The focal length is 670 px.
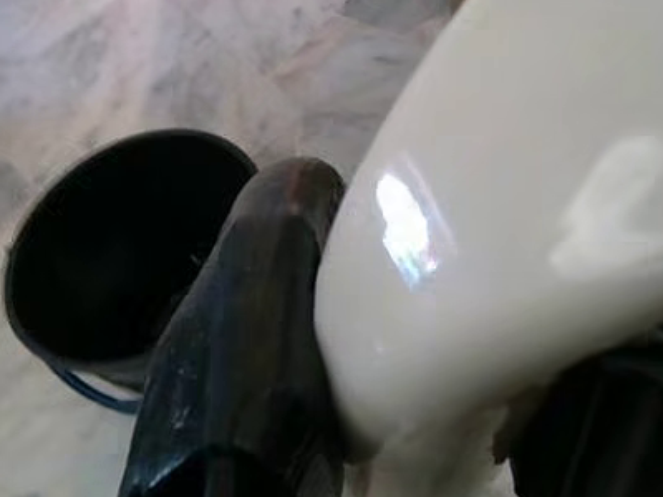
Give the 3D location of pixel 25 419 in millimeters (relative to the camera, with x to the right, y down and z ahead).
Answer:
(-415, 232, 921)

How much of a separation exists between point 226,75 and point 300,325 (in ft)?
3.92

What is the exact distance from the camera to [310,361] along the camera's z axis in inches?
2.52

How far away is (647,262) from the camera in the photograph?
2.41 inches

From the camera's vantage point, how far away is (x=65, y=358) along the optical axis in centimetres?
63.6

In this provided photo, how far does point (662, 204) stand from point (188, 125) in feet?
3.77

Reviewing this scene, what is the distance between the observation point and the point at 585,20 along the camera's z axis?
6.4 cm

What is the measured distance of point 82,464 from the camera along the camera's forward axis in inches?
34.33

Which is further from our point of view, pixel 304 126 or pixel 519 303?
pixel 304 126

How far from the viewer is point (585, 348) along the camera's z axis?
6.9cm

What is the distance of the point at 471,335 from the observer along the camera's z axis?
68 mm

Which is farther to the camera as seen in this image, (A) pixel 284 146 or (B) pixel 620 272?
(A) pixel 284 146

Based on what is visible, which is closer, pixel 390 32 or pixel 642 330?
pixel 642 330

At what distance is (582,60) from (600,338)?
0.03 meters

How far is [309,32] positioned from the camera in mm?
1214

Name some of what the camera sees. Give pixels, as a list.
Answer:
- dustpan handle (597,133)

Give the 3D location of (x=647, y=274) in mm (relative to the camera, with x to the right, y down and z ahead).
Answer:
(29, 2, 62)

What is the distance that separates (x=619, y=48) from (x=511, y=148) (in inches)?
0.54
